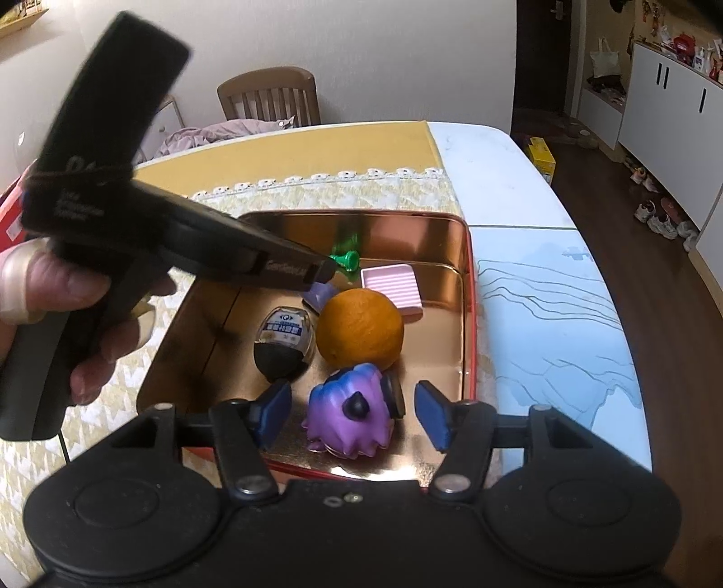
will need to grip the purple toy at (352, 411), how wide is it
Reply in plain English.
I'd put it at 0.042 metres.
